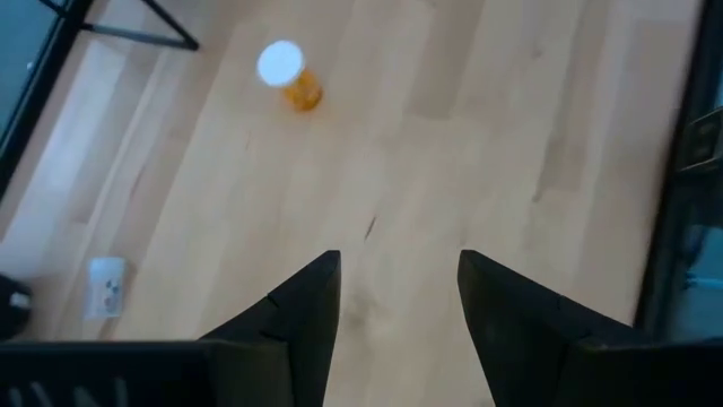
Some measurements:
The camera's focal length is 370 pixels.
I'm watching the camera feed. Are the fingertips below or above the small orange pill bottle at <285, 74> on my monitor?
below
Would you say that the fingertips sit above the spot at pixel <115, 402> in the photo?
yes
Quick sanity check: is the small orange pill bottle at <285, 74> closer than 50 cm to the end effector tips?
yes
